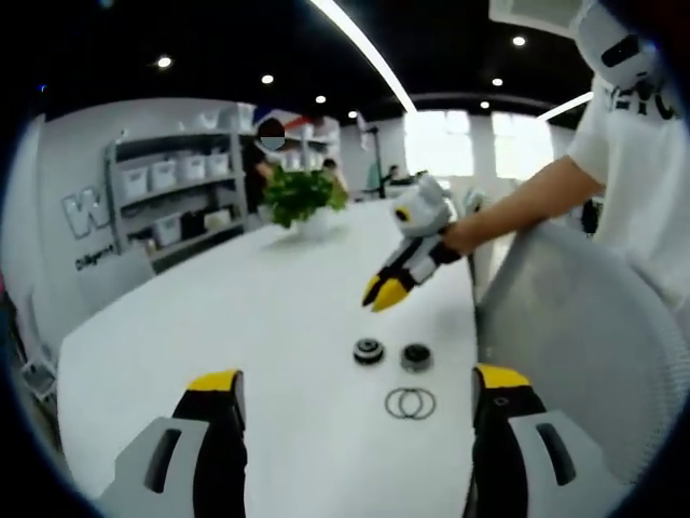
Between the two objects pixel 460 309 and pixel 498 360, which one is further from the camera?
pixel 460 309

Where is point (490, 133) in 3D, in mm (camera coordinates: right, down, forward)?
(3061, -2946, 3802)

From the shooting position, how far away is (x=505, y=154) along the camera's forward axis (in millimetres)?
3822

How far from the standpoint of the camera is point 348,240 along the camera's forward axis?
2.910 ft

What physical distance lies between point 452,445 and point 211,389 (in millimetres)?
228

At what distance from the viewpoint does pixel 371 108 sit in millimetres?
4567

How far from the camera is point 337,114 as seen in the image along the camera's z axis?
15.050ft

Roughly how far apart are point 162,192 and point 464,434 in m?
2.379

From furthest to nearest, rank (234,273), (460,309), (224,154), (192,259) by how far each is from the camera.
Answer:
(224,154)
(192,259)
(234,273)
(460,309)

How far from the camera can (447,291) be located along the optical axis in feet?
1.461

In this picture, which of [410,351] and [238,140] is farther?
[238,140]

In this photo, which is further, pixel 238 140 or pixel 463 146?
pixel 463 146

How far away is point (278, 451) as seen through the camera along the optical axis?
0.176 metres

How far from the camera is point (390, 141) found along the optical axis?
15.758 feet

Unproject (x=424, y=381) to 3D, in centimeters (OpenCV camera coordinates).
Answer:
(9.1, 14.7, 25.4)

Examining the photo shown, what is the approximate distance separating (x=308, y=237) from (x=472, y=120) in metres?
5.166

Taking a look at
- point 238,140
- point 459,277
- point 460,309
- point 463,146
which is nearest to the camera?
point 460,309

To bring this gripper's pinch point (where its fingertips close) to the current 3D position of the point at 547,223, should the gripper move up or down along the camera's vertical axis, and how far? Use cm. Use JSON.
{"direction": "up", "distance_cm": 11.9}

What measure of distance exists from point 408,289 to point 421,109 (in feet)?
18.351

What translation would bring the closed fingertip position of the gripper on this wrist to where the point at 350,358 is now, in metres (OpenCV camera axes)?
(-0.006, 0.076, 0.196)

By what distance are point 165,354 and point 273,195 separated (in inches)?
27.79

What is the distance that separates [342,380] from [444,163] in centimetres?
529.6

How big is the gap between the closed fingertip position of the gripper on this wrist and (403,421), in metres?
0.154

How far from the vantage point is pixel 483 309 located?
1.200 feet

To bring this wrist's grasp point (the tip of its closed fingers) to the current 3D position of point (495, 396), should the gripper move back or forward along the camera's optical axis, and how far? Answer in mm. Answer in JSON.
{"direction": "back", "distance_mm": 45}

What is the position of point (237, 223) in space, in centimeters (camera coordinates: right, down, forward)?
(-132.7, -47.8, 237.5)

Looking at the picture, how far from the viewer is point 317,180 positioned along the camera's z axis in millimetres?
865
